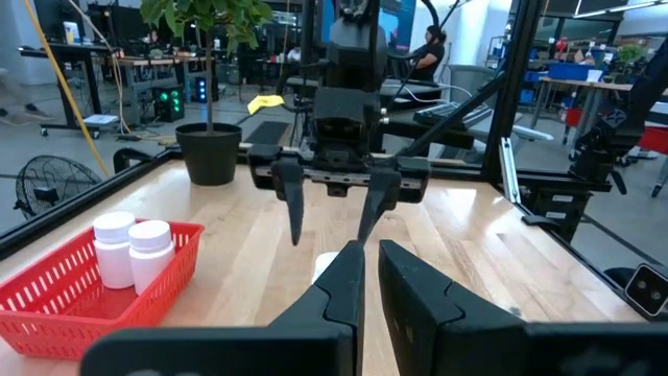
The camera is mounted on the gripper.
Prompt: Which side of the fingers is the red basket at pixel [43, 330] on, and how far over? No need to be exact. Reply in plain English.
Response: Just about 0.23m left.

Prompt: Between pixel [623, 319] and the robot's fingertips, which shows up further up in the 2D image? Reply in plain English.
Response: In the 2D image, the robot's fingertips appear further up.

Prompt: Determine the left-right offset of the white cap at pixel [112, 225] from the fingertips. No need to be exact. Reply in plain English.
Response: 0.22m left, roughly.

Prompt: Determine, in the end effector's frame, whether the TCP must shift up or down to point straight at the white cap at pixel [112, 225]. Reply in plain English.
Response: It's down.

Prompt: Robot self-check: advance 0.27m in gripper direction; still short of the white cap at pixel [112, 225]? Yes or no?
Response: No

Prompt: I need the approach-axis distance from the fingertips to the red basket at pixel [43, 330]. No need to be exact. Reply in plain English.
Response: About 0.10m along the axis.

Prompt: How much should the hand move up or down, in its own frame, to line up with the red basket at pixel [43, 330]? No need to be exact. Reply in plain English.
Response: Moving 0.12m down aligns it.

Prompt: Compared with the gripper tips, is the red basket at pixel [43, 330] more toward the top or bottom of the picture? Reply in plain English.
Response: The red basket at pixel [43, 330] is closer to the bottom edge than the gripper tips.

